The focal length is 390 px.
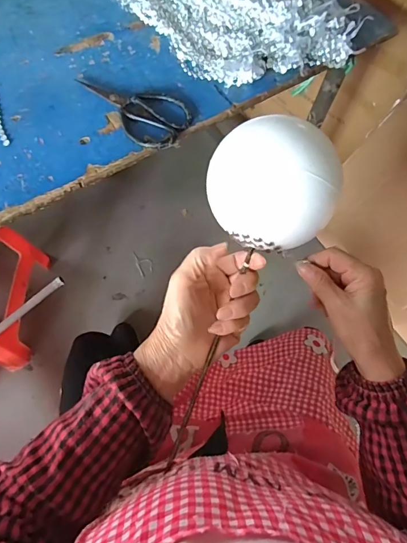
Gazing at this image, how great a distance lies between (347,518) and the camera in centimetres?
25.2

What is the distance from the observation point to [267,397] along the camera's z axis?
608 mm

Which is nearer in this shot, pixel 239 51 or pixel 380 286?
pixel 380 286

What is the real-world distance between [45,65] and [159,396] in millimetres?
536

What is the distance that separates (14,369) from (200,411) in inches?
27.58

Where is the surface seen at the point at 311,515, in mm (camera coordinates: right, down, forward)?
(65, 145, 245)

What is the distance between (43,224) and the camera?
1215 mm

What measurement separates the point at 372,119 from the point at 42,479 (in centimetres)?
109.1

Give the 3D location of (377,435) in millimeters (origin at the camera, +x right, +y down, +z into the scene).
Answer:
(148, 138, 343)

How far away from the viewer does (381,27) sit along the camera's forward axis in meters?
0.64

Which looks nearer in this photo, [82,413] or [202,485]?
[202,485]

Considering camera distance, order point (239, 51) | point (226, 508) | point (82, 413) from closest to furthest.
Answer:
point (226, 508), point (82, 413), point (239, 51)

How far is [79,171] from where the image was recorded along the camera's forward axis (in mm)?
507

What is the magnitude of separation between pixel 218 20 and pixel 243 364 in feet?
1.91

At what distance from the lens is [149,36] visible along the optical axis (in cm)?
61.5

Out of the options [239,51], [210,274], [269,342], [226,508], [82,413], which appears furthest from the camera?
[269,342]

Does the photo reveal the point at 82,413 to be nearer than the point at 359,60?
Yes

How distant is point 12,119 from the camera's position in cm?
53.6

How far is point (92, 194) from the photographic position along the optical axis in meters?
1.18

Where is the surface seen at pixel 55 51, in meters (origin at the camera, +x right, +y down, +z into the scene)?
(-0.237, -0.352, 0.592)

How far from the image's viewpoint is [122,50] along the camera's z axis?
0.60 meters

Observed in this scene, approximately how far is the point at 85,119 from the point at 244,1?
0.32 meters

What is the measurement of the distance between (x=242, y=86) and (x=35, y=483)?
1.810 feet
